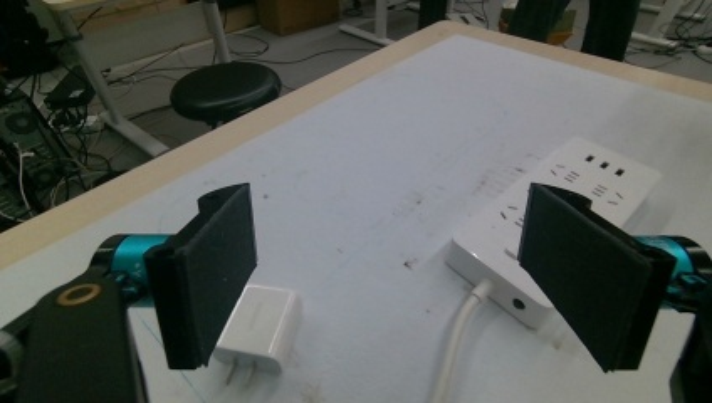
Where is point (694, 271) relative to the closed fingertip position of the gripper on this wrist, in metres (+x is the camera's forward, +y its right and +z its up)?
(-0.042, 0.057, -0.006)

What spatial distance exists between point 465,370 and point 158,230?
0.28m

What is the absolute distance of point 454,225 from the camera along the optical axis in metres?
0.33

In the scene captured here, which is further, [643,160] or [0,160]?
[0,160]

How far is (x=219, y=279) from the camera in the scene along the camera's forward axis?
8.0cm

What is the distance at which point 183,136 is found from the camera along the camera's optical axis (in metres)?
1.58

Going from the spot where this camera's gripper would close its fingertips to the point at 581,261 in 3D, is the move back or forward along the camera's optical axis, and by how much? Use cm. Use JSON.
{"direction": "back", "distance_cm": 3.4}

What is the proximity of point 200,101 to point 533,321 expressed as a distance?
950mm

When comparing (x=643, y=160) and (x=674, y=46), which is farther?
(x=674, y=46)

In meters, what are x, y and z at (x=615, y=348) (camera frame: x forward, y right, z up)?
(0.070, 0.050, -0.028)

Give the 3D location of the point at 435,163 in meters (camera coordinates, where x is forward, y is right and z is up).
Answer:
(0.396, 0.086, 0.041)

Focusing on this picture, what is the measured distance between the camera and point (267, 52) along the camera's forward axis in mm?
2273

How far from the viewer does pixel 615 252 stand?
7.0 centimetres

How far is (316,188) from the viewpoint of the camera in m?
0.37

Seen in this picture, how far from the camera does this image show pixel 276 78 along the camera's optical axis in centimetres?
106.9

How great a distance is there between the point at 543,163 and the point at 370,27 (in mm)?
2520

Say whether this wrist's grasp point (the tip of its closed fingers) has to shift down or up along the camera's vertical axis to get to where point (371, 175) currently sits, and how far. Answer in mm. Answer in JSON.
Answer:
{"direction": "up", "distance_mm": 35}

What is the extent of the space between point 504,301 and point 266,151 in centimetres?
28.8

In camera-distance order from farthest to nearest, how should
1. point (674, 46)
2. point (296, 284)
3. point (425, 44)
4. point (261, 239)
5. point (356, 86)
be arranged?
point (674, 46)
point (425, 44)
point (356, 86)
point (261, 239)
point (296, 284)

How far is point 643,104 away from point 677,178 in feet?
0.54

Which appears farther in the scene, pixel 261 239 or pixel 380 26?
pixel 380 26

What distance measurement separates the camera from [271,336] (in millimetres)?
229

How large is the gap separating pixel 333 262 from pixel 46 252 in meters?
0.25

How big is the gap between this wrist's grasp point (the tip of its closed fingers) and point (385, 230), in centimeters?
21.6

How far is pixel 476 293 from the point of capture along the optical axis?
0.26 metres

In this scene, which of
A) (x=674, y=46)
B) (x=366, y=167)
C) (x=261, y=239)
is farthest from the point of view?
(x=674, y=46)

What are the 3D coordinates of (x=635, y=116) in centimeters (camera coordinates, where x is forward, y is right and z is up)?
(46.7, 36.1, 11.0)
